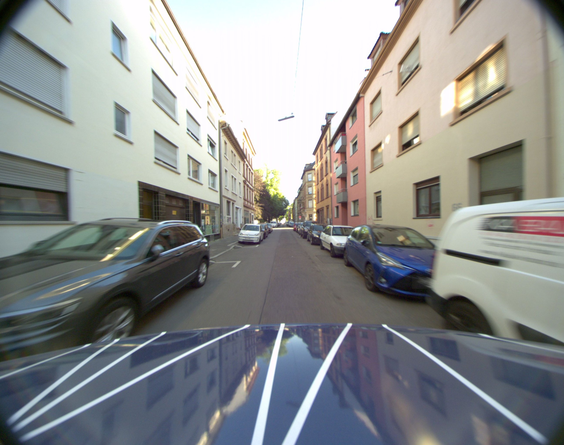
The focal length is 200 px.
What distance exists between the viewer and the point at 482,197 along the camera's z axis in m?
6.45

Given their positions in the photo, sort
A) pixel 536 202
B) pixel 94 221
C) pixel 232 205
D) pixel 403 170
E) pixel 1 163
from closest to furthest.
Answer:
pixel 1 163
pixel 536 202
pixel 94 221
pixel 403 170
pixel 232 205

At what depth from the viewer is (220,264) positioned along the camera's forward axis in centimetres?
837

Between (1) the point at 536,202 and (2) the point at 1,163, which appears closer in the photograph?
(2) the point at 1,163

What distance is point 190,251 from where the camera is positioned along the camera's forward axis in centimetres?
447

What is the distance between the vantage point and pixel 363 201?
50.4 feet

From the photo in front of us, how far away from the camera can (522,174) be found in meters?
5.34

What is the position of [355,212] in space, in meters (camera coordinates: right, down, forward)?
(6.59, -1.10, 18.13)

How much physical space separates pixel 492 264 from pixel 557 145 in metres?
5.22

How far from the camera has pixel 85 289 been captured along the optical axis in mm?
2188

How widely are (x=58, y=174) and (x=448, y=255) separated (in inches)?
335

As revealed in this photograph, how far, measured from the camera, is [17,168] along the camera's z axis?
4.35 metres

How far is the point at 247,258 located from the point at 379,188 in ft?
31.0

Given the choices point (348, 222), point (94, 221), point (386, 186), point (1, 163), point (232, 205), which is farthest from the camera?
point (232, 205)

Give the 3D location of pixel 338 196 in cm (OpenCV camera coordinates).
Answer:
(576, -296, 2049)

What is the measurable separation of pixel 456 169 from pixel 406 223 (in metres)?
3.57

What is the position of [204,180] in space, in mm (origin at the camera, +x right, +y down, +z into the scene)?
(-5716, -3242, 14427)

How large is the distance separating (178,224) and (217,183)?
6919 mm

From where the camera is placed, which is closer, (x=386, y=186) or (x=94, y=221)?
(x=94, y=221)

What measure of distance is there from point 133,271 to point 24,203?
14.4 feet

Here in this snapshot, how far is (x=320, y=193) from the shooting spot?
33737 millimetres

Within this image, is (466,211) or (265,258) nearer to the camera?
(466,211)

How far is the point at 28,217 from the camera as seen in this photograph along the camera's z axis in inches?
181
